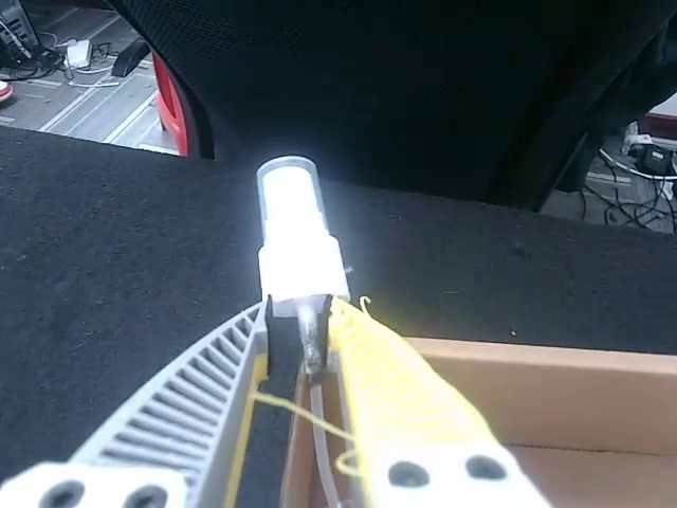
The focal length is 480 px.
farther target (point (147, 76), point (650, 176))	point (147, 76)
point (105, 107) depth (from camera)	143.6cm
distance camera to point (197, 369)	10.0cm
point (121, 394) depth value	17.6cm
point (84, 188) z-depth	25.3cm
